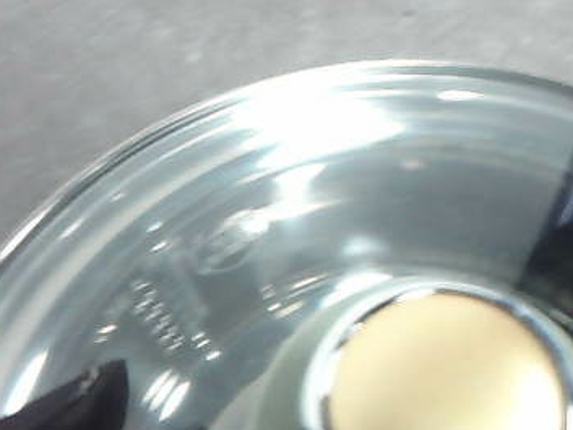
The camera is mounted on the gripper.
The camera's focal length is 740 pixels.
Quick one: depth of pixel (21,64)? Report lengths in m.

approximately 0.439 meters

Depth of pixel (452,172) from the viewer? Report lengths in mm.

approximately 226 millimeters

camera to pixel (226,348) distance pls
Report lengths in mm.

approximately 237 millimeters

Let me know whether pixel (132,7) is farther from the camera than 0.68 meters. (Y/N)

N

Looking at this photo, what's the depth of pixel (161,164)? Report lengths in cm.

approximately 21.8 centimeters

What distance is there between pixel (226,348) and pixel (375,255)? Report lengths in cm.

approximately 5.6 centimeters

